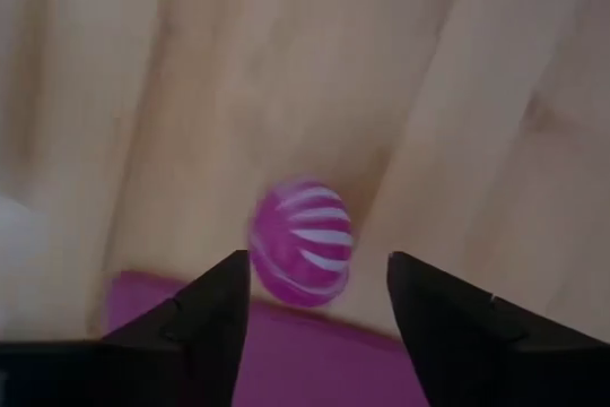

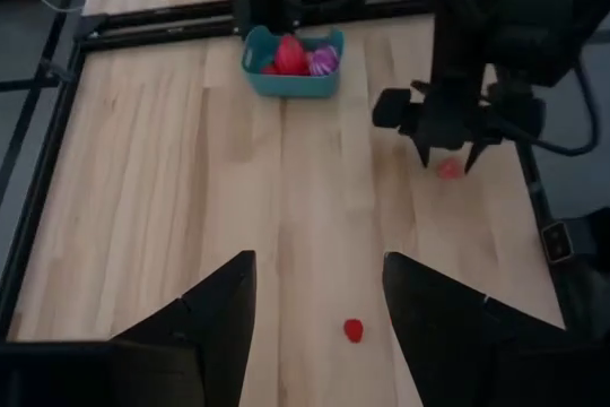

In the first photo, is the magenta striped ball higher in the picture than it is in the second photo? No.
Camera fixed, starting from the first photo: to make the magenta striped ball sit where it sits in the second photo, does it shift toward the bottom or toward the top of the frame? Toward the top.
